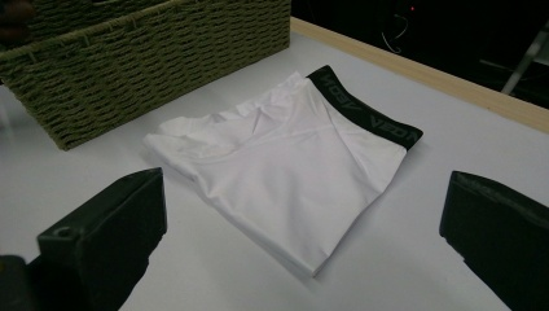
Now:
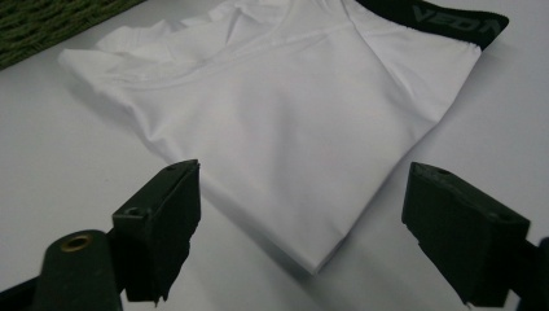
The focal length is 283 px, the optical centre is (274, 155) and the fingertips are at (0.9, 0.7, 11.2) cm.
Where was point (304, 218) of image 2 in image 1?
[306, 246]
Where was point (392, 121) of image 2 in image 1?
[355, 191]
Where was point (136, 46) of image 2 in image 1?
[191, 131]
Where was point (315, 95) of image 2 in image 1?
[310, 172]
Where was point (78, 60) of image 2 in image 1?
[157, 142]
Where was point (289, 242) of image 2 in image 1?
[298, 260]
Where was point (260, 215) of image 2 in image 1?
[282, 244]
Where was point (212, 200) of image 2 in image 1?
[251, 236]
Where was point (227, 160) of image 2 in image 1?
[259, 211]
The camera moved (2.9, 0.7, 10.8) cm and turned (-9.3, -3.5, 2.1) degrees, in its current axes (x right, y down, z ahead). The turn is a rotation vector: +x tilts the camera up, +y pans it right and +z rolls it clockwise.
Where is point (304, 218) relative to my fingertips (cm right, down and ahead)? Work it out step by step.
In image 1: (306, 246)
Lens distortion: small
With the camera's turn undone = (306, 246) rotated by (9.3, 3.5, -2.1) degrees = (325, 197)
Disparity in x = 325 - 304 = 21 px
Pixels from centre = 325 - 274 = 51 px
Depth = (focal length × move right - pixels from centre × move ahead) / disparity = (283 × 2.9 - 51 × 10.8) / 21 = (820.7 - 550.8) / 21 = 269.9 / 21 = 12.9 cm
Right of the camera = (x - centre x) × depth / focal length = (304 - 274) × 12.9 / 283 = 1.4 cm
Down from the camera = (y - centre y) × depth / focal length = (218 - 155) × 12.9 / 283 = 2.9 cm
Offset = (right, down, depth) - fingertips = (1.4, 2.9, 12.9) - (0.9, 0.7, 11.2) = (0.5, 2.2, 1.7) cm
If I closed now, would that point be between the fingertips? no
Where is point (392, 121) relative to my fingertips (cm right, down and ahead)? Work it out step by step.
In image 1: (355, 191)
Lens distortion: small
With the camera's turn undone = (355, 191) rotated by (9.3, 3.5, -2.1) degrees = (374, 142)
Disparity in y = 142 - 121 = 21 px
Pixels from centre = 142 - 155 = -13 px
Depth = (focal length × move down - pixels from centre × move ahead) / disparity = (283 × 0.7 - (-13) × 10.8) / 21 = (198.1 - (-140.4)) / 21 = 338.5 / 21 = 16.1 cm
Right of the camera = (x - centre x) × depth / focal length = (392 - 274) × 16.1 / 283 = 6.7 cm
Down from the camera = (y - centre y) × depth / focal length = (121 - 155) × 16.1 / 283 = -1.9 cm
Offset = (right, down, depth) - fingertips = (6.7, -1.9, 16.1) - (0.9, 0.7, 11.2) = (5.8, -2.6, 4.9) cm
If I closed now, would that point be between the fingertips? no
